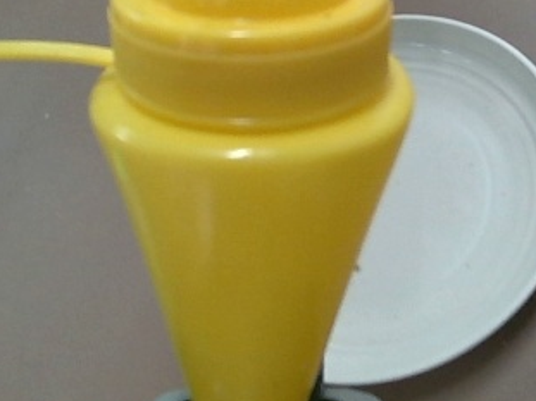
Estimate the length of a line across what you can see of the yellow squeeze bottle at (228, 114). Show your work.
Real size ≈ 3.6 cm
Endpoints: (103, 74), (390, 166)
Apparent size = √((390 − 103)² + (166 − 74)²) = 301 px
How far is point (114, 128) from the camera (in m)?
0.07
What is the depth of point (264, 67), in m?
0.07
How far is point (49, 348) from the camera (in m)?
0.36
